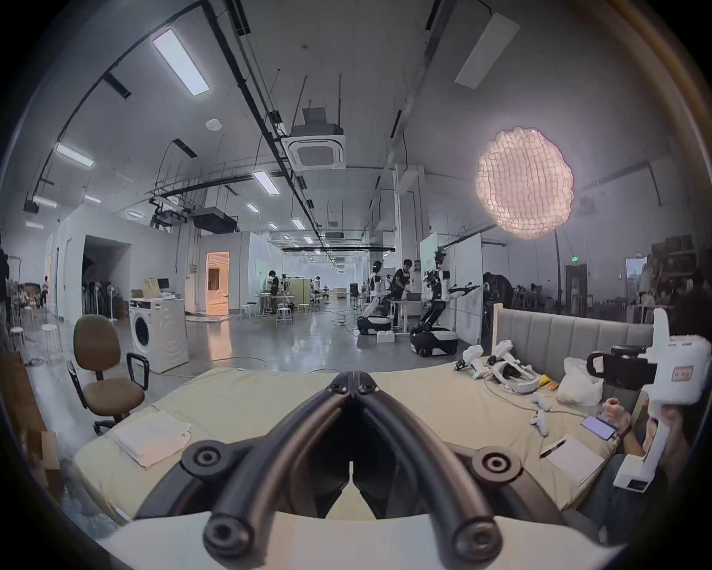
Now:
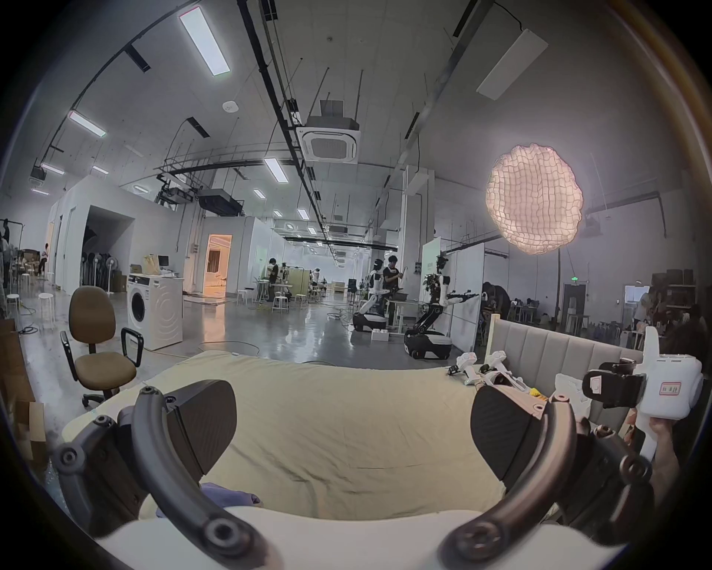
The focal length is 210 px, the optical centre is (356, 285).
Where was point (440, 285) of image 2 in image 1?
[440, 280]
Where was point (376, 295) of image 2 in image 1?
[378, 297]
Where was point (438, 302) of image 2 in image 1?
[440, 297]
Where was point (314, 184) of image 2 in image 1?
[305, 193]
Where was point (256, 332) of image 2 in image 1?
[262, 346]
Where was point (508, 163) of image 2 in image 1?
[494, 150]
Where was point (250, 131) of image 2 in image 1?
[237, 147]
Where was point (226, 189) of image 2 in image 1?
[219, 206]
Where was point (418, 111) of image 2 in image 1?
[401, 108]
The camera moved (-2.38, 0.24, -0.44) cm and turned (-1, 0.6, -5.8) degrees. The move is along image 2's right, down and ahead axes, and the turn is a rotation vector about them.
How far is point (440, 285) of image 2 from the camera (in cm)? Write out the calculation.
Same point in image 1: (440, 280)
Lens distortion: small
With the camera's turn undone = (440, 280) rotated by (1, -0.6, 5.8) degrees = (438, 285)
Shift in x = 438 - 440 = -2 px, too small to triangulate
Depth ≈ 281.0 cm
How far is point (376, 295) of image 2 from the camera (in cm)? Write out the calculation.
Same point in image 1: (378, 297)
Lens distortion: small
With the camera's turn undone = (378, 297) rotated by (1, -0.6, 5.8) degrees = (375, 295)
Shift in x = 375 - 376 = -1 px, too small to triangulate
Depth ≈ 428.4 cm
